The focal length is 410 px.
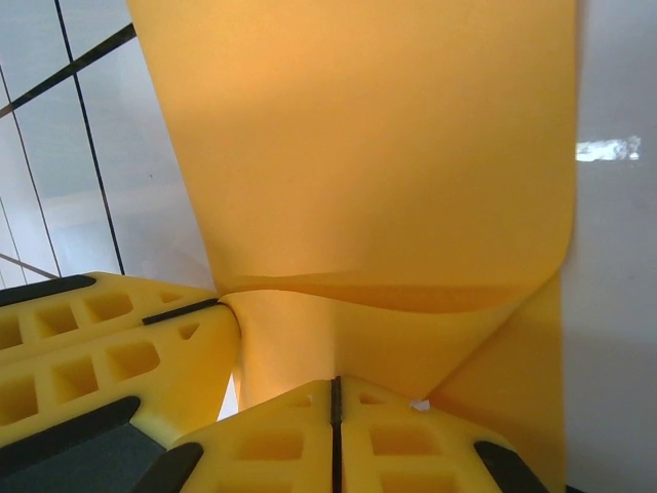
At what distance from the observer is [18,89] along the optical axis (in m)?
0.20

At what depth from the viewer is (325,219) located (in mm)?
86

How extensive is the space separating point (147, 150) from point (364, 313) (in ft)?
0.31

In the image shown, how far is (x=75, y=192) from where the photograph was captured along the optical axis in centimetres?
18.7

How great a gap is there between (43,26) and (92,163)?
0.06m

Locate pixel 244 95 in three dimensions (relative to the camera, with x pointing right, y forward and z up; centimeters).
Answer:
(-1.9, 9.2, 3.5)

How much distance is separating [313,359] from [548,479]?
0.05m

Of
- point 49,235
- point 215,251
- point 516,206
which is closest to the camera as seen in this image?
point 516,206

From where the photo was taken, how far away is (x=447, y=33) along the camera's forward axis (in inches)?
2.38

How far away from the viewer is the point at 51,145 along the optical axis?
19.1cm

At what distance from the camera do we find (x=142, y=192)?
5.57 inches

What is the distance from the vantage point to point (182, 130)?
0.11m

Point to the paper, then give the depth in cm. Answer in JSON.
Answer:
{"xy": [370, 144], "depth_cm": 7.4}

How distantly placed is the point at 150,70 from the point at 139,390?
0.282 ft

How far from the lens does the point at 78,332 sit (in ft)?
0.31

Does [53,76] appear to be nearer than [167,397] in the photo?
No

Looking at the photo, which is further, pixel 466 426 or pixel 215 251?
pixel 215 251

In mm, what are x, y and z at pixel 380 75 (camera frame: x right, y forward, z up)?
(9, 69, 30)
